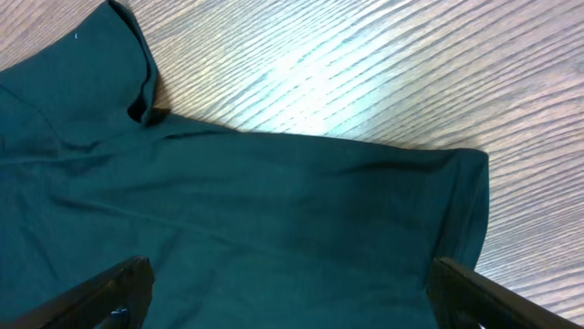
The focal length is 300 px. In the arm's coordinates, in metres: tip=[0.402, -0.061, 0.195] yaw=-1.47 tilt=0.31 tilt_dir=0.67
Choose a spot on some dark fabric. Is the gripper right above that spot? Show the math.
Dark fabric: at (290, 228)
Going straight down, the gripper lands at: (325, 166)
Offset right in the picture ≈ -0.034 m
Offset up in the picture ≈ -0.067 m
Picture right, in the arm's axes = (cos(yaw), sin(yaw)) = (cos(-1.47), sin(-1.47)) = (0.101, -0.995)
Picture up, in the arm's axes = (-sin(yaw), cos(yaw)) = (0.995, 0.101)
Move = offset right × picture right + offset up × picture up = -0.034 × (0.101, -0.995) + (-0.067) × (0.995, 0.101) = (-0.070, 0.027) m
New position = tip + move = (0.402, -0.061) + (-0.070, 0.027) = (0.332, -0.034) m
Distance to move = √((-0.070)² + 0.027²) = 0.075 m
Lined up (within 0.02 m)? 0.075 ≥ 0.02, so no
